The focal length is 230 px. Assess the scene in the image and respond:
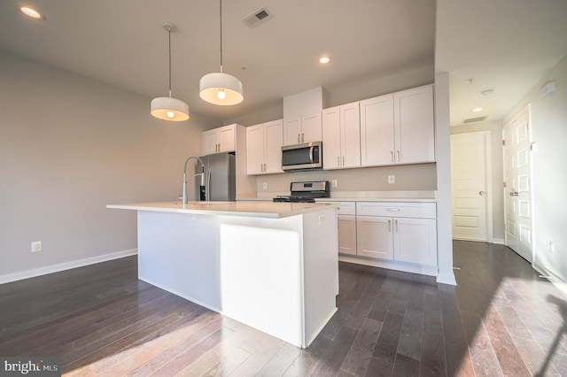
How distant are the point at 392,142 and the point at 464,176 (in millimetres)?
2362

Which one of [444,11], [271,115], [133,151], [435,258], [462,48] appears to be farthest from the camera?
[271,115]

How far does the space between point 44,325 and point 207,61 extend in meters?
3.07

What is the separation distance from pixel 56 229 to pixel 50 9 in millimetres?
2524

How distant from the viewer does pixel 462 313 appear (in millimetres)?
1828

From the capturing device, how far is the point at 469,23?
5.93 feet

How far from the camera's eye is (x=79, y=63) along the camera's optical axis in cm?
295

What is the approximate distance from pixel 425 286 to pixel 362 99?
2714 mm

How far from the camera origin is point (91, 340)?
5.16ft

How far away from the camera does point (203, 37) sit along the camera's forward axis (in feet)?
8.15

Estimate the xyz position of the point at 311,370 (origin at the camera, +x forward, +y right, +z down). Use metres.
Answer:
(1.27, 0.16, 1.01)

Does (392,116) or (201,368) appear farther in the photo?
(392,116)

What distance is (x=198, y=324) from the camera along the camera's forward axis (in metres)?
1.74

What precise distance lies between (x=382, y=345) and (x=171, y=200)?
393cm

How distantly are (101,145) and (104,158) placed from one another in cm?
20

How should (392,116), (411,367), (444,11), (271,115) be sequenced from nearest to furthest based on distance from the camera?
(411,367), (444,11), (392,116), (271,115)

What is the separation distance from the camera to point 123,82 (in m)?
3.47

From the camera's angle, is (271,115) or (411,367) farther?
(271,115)

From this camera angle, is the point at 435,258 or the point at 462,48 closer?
the point at 462,48

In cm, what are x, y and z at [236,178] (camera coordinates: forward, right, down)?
(434, -90, -19)

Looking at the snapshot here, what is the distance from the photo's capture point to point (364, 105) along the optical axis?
3273 mm

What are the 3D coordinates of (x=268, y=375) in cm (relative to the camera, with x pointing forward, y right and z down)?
(124, -8, 102)

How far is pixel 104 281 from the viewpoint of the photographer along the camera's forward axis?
8.54ft
